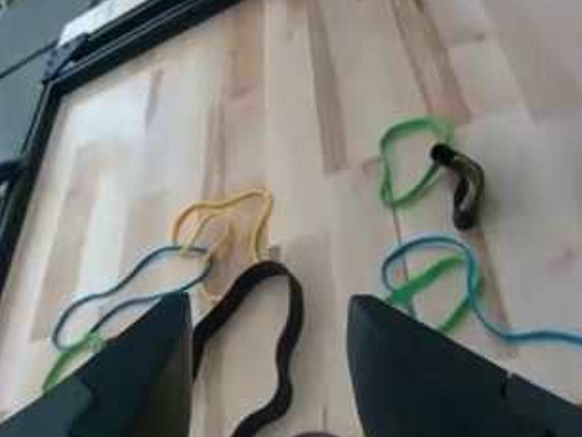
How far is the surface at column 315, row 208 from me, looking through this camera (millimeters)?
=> 416 mm from the camera.
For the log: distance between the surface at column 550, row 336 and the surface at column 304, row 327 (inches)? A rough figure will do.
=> approx 5 in
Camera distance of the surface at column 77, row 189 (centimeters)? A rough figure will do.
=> 57 cm.
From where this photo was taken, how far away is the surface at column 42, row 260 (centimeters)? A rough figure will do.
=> 53 cm.
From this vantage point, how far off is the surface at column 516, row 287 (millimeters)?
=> Roughly 322 mm.
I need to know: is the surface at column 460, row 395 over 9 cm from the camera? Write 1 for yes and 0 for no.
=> 0
